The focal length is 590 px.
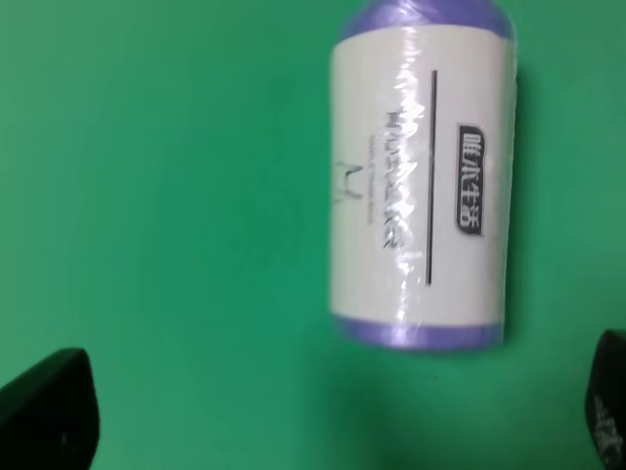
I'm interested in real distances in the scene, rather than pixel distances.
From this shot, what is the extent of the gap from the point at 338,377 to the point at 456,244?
95mm

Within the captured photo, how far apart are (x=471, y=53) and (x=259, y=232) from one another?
115mm

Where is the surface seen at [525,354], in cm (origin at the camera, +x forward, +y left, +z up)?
(25.6, -9.1, -5.2)

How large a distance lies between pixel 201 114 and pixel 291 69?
0.043 metres

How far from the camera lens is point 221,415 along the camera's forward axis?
0.859 feet

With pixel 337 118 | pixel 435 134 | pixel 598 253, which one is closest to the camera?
pixel 435 134

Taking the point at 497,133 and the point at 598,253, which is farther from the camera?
the point at 598,253

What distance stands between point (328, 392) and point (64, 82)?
0.176 metres

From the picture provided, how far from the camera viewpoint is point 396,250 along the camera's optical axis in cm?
19.4

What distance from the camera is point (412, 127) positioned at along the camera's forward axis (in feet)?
0.632

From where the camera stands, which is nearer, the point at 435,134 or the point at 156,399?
the point at 435,134

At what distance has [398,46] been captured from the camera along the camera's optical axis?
194 millimetres

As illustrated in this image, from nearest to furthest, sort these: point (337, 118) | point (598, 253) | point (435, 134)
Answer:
point (435, 134) < point (337, 118) < point (598, 253)

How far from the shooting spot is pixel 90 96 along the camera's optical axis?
260 mm

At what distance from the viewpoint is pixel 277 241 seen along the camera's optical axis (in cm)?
25.8

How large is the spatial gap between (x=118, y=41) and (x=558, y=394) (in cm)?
24.1

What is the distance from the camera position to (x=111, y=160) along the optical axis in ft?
0.855

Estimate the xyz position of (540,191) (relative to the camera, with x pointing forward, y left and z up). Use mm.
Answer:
(253, -96, 17)

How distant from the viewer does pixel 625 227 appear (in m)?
0.252

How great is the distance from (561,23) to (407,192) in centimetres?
11.9

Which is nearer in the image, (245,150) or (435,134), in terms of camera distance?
(435,134)

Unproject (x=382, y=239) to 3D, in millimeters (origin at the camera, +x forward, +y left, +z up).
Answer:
(196, -23, -2)

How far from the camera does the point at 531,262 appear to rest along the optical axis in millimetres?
254
